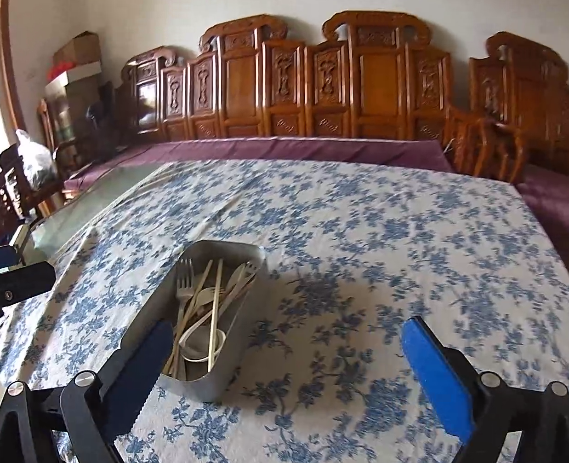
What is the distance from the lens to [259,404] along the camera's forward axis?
251 mm

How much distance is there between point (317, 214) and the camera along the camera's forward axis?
53.3cm

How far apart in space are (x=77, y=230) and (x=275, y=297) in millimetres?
593

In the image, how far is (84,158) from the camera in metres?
1.504

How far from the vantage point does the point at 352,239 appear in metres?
0.460

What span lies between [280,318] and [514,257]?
0.412 meters

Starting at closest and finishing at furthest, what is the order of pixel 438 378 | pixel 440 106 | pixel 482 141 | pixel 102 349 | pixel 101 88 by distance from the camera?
pixel 438 378
pixel 102 349
pixel 482 141
pixel 440 106
pixel 101 88

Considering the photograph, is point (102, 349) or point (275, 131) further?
point (275, 131)

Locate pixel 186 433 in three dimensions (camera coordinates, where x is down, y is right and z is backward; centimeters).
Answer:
(20.4, -10.1, -22.3)

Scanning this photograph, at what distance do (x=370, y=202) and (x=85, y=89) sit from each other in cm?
207.4

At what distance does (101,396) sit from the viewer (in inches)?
2.41

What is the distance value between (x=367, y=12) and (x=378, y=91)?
41.8 centimetres

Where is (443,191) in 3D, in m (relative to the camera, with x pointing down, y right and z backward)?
(-0.093, 0.360, -0.569)

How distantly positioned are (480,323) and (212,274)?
381 millimetres

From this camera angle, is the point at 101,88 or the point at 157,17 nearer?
the point at 157,17

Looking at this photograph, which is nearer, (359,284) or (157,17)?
(359,284)

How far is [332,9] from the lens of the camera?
1.070 m

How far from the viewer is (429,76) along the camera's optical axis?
3.420ft

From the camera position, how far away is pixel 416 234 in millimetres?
452

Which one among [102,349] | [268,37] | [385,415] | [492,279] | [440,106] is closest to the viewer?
[385,415]

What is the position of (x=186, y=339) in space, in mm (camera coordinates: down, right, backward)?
(121, -111, -290)

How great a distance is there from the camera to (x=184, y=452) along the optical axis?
0.204 metres

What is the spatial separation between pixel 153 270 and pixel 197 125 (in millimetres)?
1309
